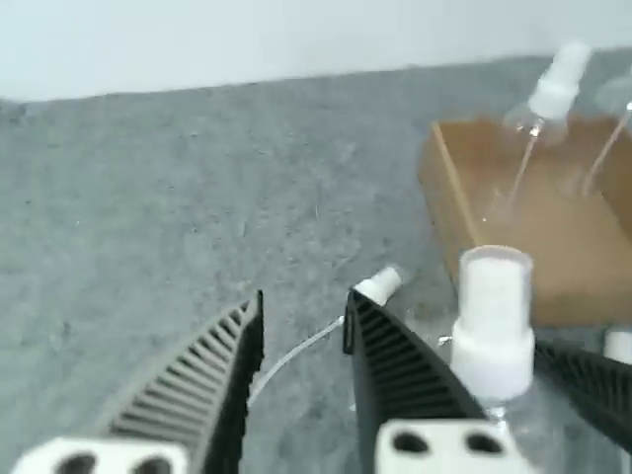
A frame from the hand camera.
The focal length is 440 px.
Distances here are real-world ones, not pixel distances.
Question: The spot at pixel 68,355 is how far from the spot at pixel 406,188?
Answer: Going straight from the spot at pixel 406,188 to the spot at pixel 68,355 covers 0.246 m.

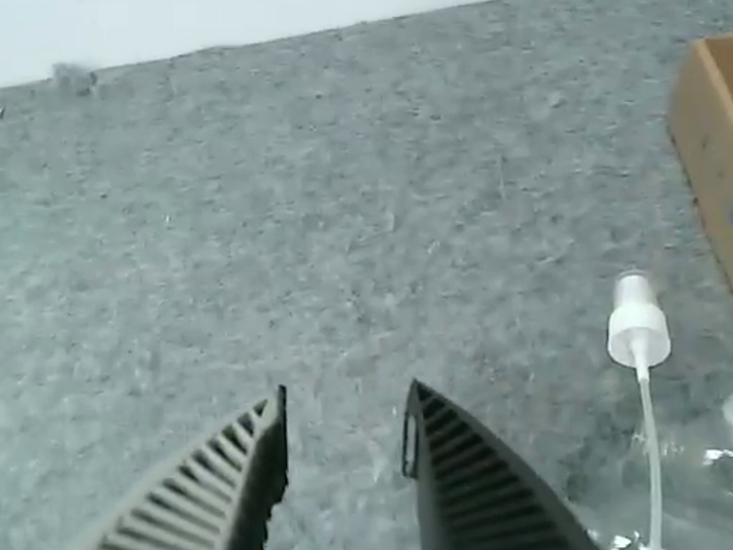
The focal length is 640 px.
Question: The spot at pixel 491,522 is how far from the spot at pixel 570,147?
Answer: Going straight from the spot at pixel 570,147 to the spot at pixel 491,522 covers 0.293 m.

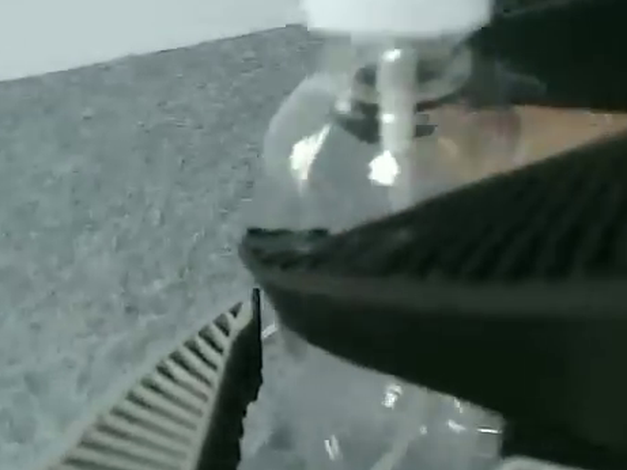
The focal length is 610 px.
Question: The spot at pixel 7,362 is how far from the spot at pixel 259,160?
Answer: Going straight from the spot at pixel 259,160 to the spot at pixel 7,362 covers 0.145 m.

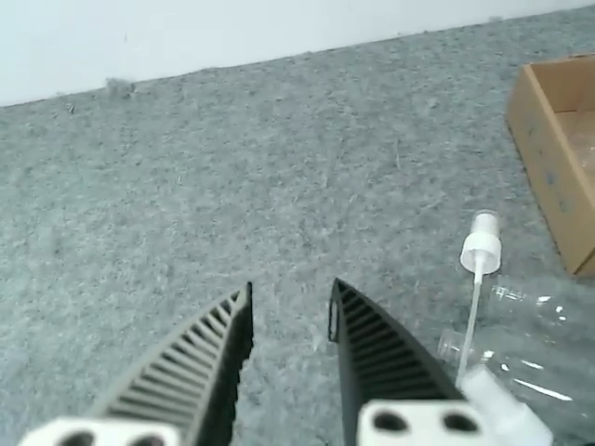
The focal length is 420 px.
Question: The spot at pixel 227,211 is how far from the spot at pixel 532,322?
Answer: Going straight from the spot at pixel 532,322 to the spot at pixel 227,211 covers 0.205 m.

